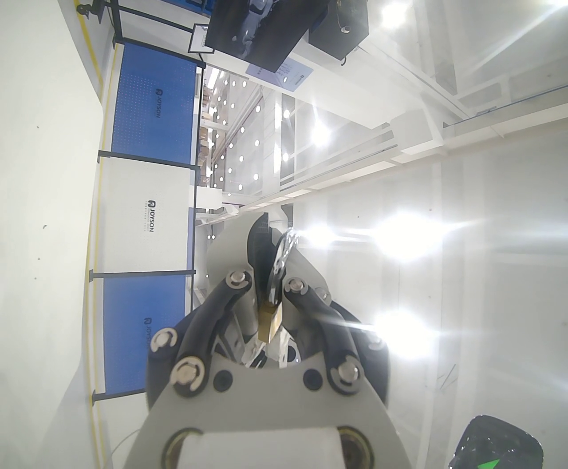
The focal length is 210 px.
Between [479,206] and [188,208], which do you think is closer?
[188,208]

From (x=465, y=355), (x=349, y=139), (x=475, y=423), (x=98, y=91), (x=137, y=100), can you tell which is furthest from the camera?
(x=349, y=139)

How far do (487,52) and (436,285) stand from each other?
441.2 centimetres

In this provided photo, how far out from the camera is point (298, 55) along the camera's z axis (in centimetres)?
266.4

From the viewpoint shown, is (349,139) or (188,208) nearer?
(188,208)

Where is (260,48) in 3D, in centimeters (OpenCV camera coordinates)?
(-15.7, -185.2, 204.1)

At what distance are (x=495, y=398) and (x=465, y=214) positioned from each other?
3.260 m

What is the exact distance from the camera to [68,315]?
1.276 feet

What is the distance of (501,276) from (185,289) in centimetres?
506.2

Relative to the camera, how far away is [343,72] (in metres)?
3.000

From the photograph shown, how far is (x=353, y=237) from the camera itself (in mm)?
5635

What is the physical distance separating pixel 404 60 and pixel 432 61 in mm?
1099

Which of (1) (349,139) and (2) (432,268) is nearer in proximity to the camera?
(2) (432,268)

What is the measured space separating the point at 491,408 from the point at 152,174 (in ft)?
21.538

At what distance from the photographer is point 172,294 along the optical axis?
2754 mm

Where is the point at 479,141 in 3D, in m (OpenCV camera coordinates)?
(3.849, -1.732, 3.728)

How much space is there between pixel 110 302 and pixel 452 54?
6940 millimetres

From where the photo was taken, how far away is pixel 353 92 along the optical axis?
332.2 cm

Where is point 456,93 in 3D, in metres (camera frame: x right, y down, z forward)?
(3.622, -2.806, 3.934)

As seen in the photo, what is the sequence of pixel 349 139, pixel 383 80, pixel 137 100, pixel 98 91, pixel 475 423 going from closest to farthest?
1. pixel 475 423
2. pixel 98 91
3. pixel 137 100
4. pixel 383 80
5. pixel 349 139

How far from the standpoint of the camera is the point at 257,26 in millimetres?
1813

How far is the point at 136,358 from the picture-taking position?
2576mm

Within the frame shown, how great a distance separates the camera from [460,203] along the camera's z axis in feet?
12.931
